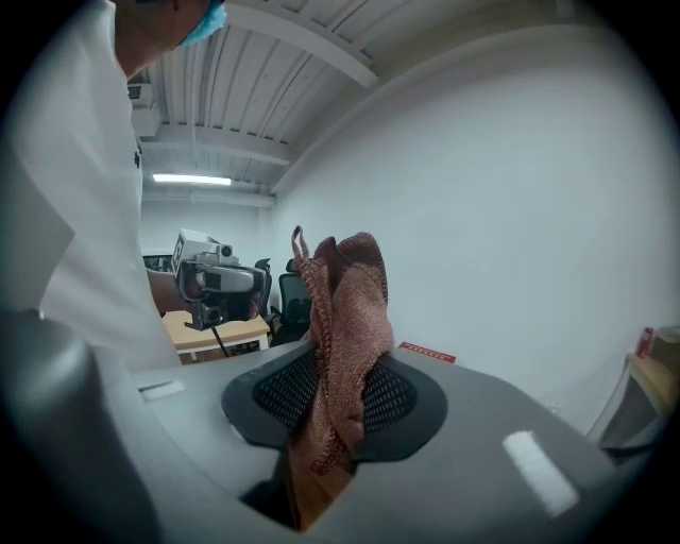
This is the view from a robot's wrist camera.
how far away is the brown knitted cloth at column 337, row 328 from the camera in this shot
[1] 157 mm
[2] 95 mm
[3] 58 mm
2
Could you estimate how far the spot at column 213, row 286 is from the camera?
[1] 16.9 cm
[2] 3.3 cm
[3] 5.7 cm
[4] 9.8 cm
1
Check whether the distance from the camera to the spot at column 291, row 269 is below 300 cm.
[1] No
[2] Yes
2
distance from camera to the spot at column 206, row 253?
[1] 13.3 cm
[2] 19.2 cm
2
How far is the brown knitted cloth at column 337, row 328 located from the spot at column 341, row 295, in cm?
2.1 cm
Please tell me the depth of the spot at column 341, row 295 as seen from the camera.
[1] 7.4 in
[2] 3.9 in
2
